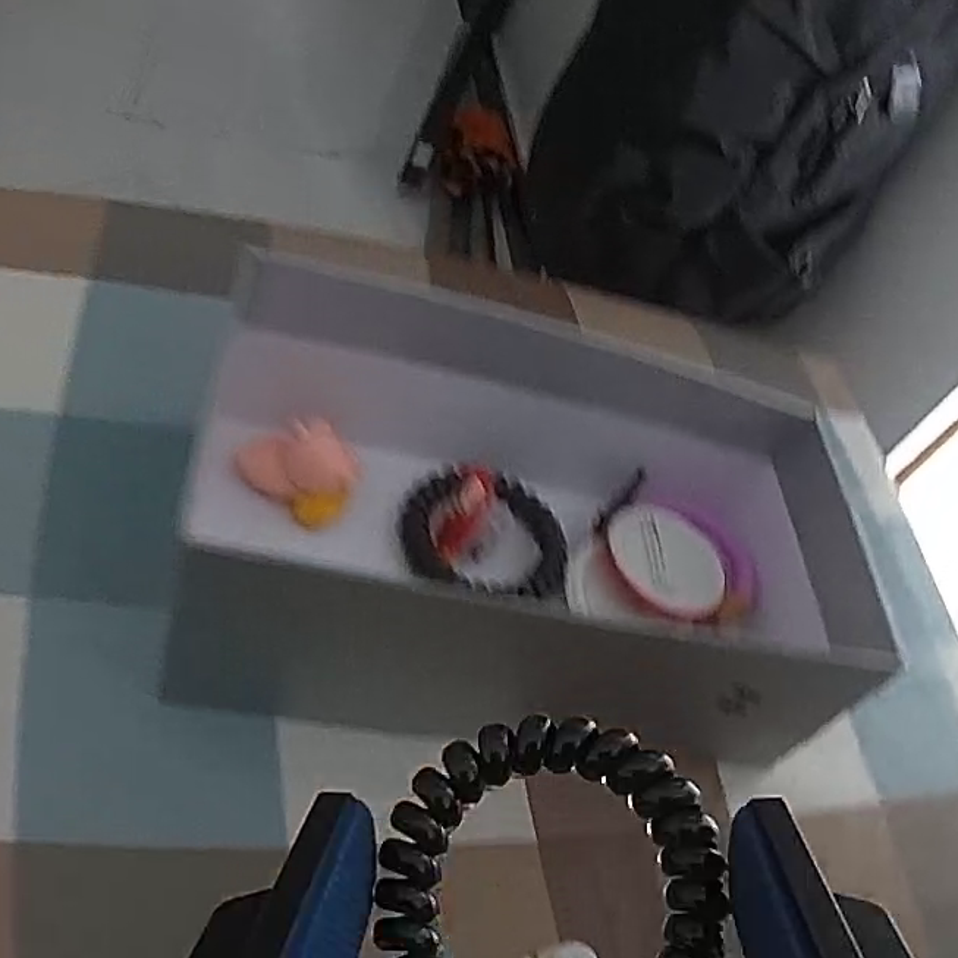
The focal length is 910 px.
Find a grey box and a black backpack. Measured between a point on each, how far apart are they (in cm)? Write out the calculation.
Grey box: pixel (291, 622), depth ≈ 18.0 cm
Black backpack: pixel (738, 99), depth ≈ 46.7 cm
Gap across the image ≈ 34.3 cm
Depth gap = 46.7 - 18.0 = 28.7 cm
Total distance = sqrt(gap across the image^2 + depth gap^2) = sqrt(34.3^2 + 28.7^2) = 44.7 cm
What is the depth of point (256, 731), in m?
0.210
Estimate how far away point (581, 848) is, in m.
0.231
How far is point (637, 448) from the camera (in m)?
0.285
